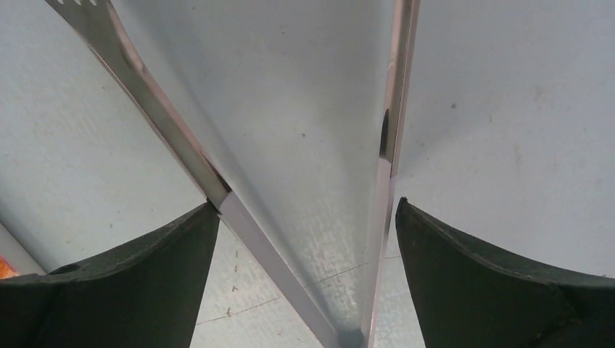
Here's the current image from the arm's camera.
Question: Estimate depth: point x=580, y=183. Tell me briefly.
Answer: Maybe 6.3 inches.

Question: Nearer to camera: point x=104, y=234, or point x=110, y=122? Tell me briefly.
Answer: Point x=110, y=122 is the nearer one.

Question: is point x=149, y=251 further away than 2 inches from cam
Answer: yes

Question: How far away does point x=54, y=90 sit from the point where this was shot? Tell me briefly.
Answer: It's roughly 5.4 inches from the lens.

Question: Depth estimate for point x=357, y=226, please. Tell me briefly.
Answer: I'd estimate 6.7 inches.

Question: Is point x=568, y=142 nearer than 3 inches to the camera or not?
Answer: no

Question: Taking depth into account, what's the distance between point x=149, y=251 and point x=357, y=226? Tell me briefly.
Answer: About 4.3 inches, straight-line.

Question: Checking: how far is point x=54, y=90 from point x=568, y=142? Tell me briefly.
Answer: My estimate is 9.5 inches.

